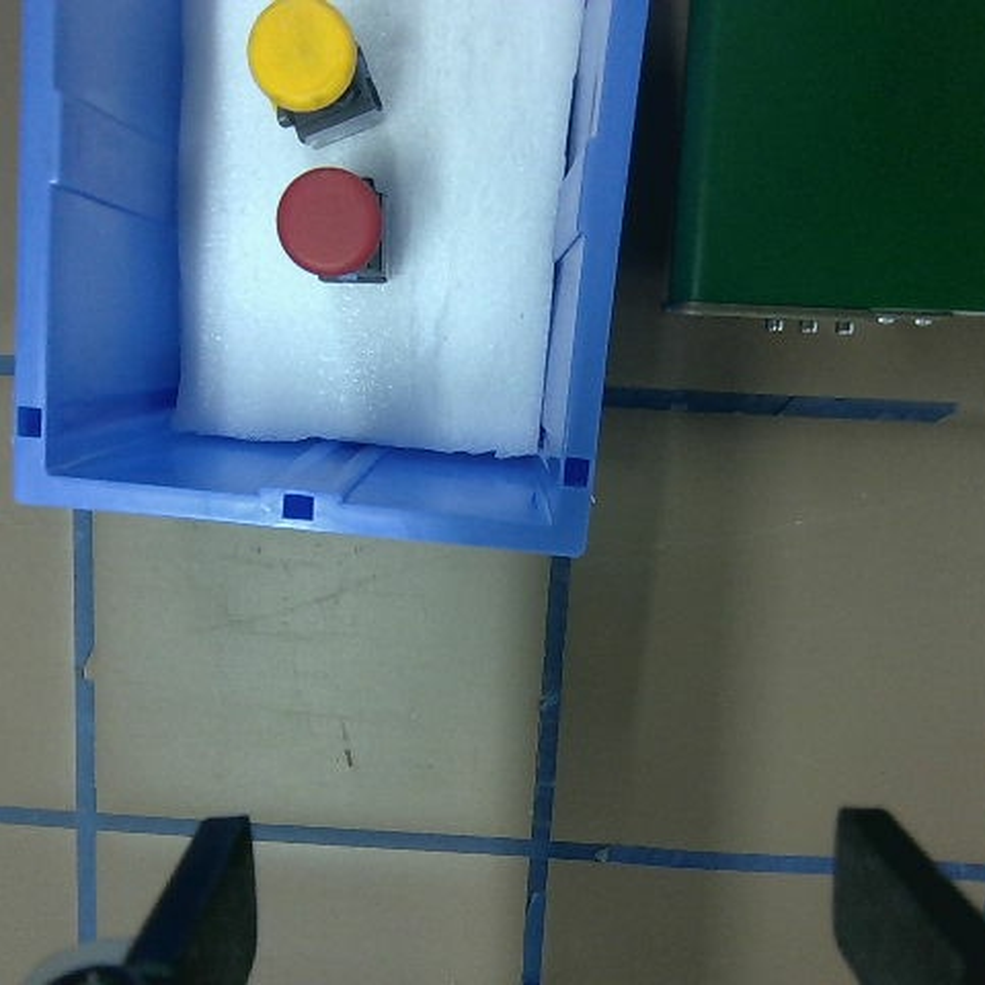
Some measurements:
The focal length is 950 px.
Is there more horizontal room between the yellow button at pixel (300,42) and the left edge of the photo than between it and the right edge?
no

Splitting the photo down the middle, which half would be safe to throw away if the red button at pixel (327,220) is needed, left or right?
right

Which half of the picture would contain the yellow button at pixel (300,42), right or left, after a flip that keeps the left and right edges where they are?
left

